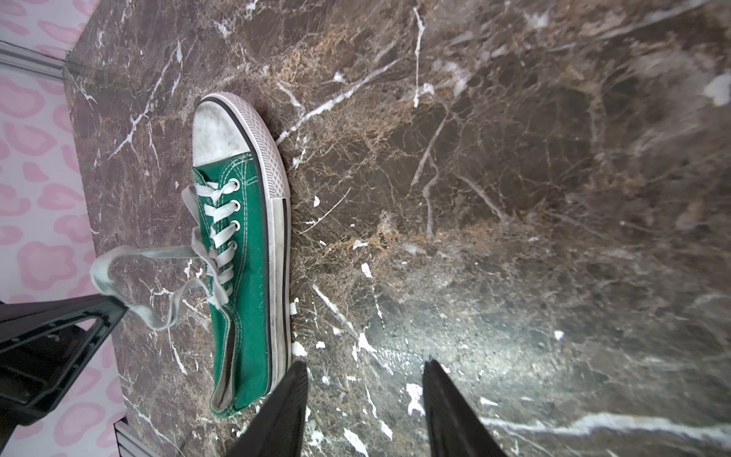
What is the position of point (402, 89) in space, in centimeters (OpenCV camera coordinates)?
(2.5, -8.6, 16.8)

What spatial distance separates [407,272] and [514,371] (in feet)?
0.274

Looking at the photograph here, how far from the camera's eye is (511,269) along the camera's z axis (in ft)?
0.486

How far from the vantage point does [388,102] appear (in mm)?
174

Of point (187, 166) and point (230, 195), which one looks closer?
point (230, 195)

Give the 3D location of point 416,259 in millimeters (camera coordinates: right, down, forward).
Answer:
(36, 20, 177)

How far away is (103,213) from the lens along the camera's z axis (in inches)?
18.50

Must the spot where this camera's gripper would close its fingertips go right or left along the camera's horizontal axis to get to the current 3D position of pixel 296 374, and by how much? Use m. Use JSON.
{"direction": "left", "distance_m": 0.022}

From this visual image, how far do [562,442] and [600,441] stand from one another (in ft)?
0.058

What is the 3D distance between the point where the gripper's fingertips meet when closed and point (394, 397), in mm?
127

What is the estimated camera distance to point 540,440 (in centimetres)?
15.0

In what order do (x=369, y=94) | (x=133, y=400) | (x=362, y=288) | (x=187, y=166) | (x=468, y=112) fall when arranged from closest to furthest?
1. (x=468, y=112)
2. (x=369, y=94)
3. (x=362, y=288)
4. (x=187, y=166)
5. (x=133, y=400)

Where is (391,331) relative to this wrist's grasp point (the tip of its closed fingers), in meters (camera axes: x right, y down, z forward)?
(0.022, 0.021, 0.098)

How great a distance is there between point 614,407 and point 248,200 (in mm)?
263

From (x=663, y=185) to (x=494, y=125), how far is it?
0.077m

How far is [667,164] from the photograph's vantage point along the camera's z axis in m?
0.113

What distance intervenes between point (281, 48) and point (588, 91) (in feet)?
0.709

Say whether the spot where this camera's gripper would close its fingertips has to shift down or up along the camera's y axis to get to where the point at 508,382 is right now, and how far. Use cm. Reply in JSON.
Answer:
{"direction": "down", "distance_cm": 3.7}

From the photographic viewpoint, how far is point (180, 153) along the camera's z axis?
316 mm

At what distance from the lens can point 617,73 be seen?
0.118 metres

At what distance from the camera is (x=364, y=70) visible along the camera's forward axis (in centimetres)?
18.1

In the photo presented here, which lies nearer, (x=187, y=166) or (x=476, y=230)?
(x=476, y=230)

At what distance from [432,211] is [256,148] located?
0.146 metres

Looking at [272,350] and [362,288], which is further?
[272,350]

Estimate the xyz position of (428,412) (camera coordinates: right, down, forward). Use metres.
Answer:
(0.022, 0.059, 0.088)

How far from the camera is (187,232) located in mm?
327

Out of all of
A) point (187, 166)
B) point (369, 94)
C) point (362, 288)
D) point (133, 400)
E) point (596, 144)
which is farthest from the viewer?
point (133, 400)
